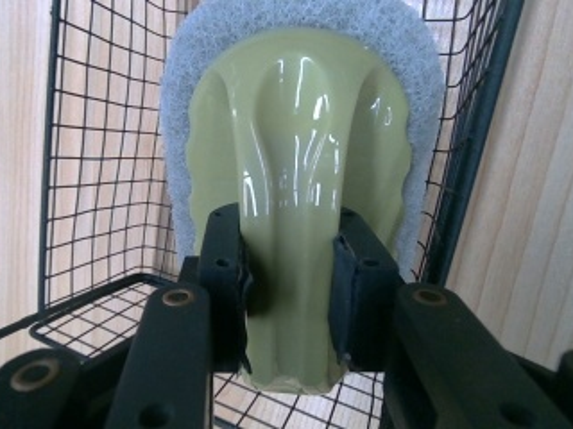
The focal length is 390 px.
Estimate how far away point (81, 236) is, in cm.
25.3
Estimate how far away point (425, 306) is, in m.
0.068
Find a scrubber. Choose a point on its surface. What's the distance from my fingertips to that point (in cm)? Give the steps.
Where the fingertips would meet: at (277, 236), depth: about 11.2 cm
Scrubber: at (301, 99), depth: about 8.3 cm
Ahead = object depth - fingertip depth = 8.3 - 11.2 = -2.9 cm
Right of the fingertips: about 0.2 cm
Down from the fingertips: about -3.1 cm
Total distance = sqrt(ahead^2 + right^2 + down^2) = sqrt((-2.9)^2 + 0.2^2 + (-3.1)^2) = 4.2 cm
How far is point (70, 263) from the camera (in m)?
0.261
